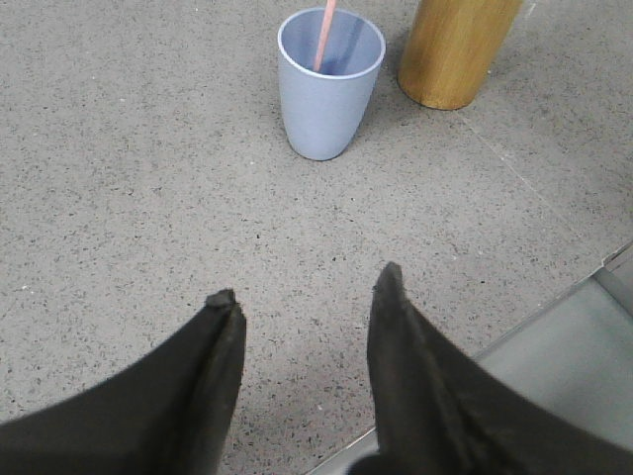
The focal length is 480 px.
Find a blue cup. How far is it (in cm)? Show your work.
Pixel: (323, 103)
Edges: (331, 24), (331, 157)
Size in pixels = 157 - 24 = 133 px
Real size ≈ 10.6 cm
Depth = focal length × real size / size in pixels = 480 × 10.6 / 133 = 38.3 cm
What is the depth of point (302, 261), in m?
0.37
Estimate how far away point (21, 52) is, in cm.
46.5
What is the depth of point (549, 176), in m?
0.44
